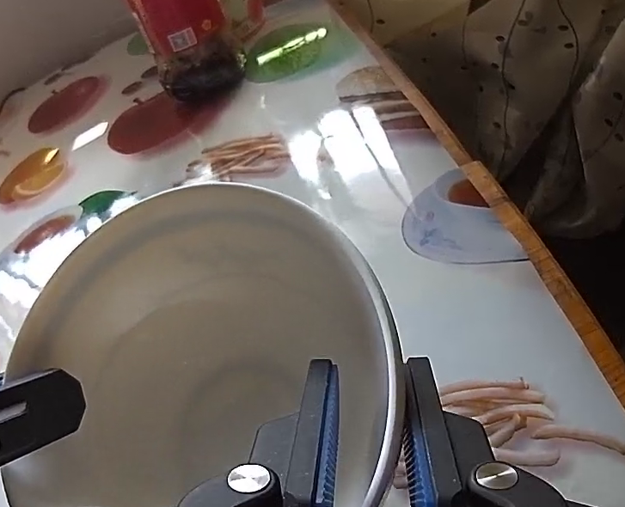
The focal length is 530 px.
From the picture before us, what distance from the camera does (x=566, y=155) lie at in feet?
1.313

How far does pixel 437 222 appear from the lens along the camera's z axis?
0.731ft

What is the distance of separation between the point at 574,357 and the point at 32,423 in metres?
0.170

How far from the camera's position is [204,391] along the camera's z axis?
15.4 cm

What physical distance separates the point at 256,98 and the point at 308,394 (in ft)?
0.900

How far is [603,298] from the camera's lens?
0.485 metres

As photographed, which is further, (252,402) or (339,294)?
(252,402)

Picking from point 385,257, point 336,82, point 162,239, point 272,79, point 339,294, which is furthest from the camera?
point 272,79

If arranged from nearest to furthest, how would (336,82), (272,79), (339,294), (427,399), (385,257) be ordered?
(427,399), (339,294), (385,257), (336,82), (272,79)

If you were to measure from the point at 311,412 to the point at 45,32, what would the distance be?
588 mm

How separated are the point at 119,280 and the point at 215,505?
95 mm

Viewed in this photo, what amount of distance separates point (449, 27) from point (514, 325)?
339 mm

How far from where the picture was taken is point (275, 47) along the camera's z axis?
1.263 ft

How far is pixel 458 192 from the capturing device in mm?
230

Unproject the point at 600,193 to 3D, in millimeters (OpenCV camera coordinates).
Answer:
(241, -49, 394)

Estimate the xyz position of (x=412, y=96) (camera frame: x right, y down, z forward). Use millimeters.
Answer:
(57, -91, 292)

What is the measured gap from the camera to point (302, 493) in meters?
0.075

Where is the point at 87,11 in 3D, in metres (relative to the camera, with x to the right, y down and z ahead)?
(-0.257, -0.265, 0.508)

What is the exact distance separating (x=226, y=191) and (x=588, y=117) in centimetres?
34.7

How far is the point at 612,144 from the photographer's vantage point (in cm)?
37.0

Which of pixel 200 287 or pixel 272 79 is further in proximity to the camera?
pixel 272 79

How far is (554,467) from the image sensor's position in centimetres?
14.4
